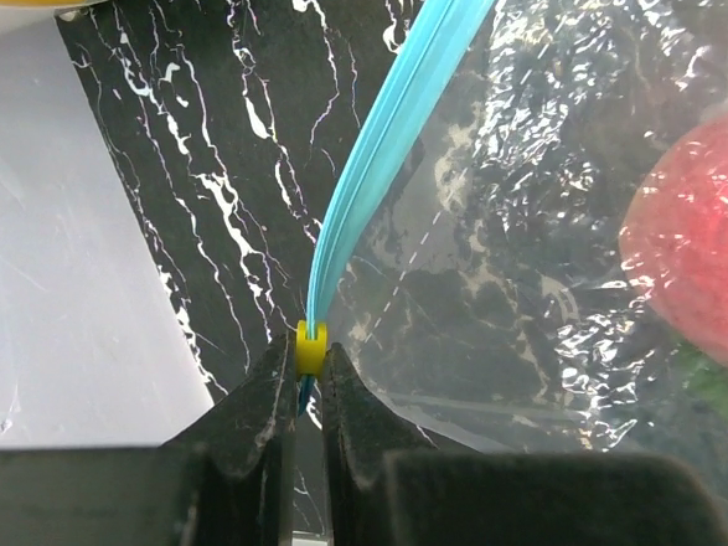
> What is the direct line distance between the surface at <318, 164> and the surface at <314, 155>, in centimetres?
Close to 0.5 centimetres.
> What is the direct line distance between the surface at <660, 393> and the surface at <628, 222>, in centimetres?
Close to 7.9 centimetres.
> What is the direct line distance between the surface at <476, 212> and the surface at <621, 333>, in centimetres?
Close to 8.4 centimetres.
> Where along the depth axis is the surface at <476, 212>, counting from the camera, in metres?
0.264 metres.
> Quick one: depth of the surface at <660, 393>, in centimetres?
It's about 24.8 centimetres away.
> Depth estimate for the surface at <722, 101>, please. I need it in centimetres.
20.8 centimetres.
